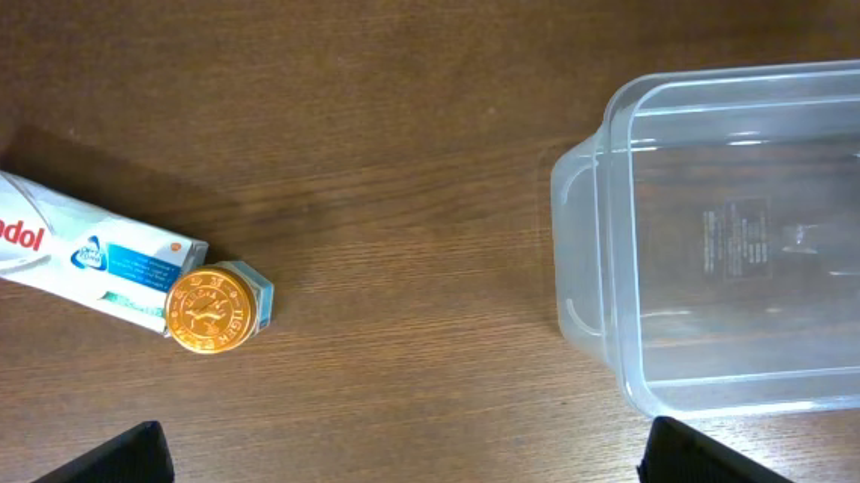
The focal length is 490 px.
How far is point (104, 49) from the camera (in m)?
0.261
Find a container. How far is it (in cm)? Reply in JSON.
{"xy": [723, 189], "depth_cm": 28.6}
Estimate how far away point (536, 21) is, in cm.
27.6
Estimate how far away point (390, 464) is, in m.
0.280
